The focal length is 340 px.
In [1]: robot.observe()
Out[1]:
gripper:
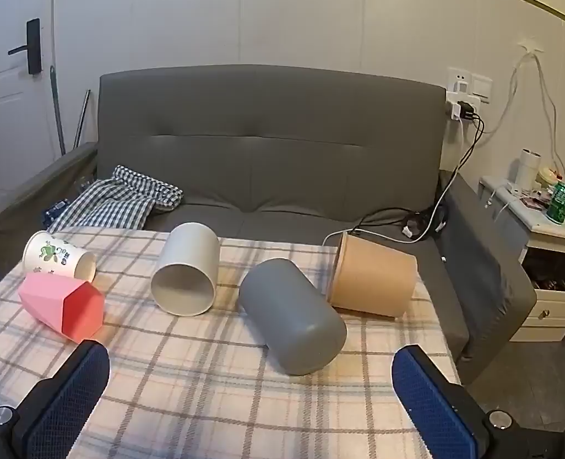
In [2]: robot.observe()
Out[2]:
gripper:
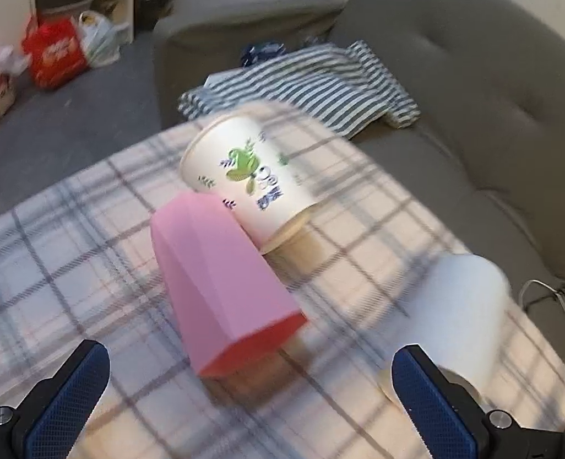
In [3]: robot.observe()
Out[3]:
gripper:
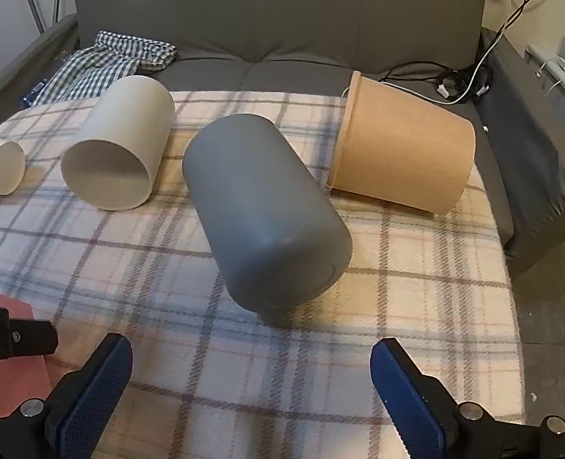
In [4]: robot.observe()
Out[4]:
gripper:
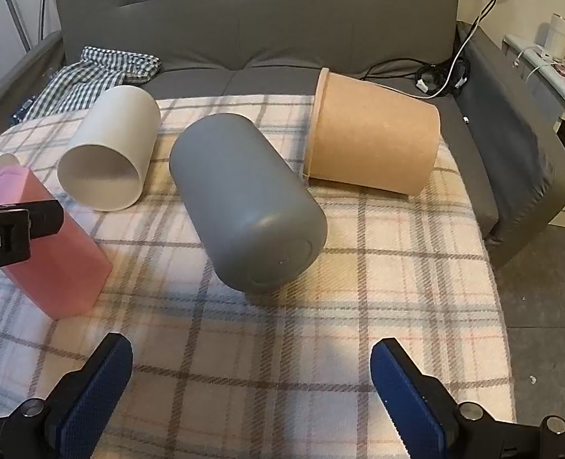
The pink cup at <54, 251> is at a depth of 16.2 centimetres.
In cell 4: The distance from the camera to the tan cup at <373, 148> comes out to 21.4 centimetres.
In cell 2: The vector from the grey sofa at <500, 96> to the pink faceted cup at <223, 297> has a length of 81.6 centimetres.
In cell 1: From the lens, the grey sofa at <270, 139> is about 100.6 centimetres away.
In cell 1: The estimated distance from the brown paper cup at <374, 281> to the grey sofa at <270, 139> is 75.1 centimetres.
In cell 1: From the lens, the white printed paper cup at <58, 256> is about 34.3 centimetres away.
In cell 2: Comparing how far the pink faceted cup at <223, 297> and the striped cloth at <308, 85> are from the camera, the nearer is the pink faceted cup.
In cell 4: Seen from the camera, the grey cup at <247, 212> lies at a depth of 17.0 centimetres.
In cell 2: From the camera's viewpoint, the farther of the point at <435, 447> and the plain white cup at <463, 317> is the plain white cup at <463, 317>.
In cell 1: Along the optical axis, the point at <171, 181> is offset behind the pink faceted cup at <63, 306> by 80.2 centimetres.
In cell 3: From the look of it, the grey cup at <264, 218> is 15.7 centimetres from the camera.
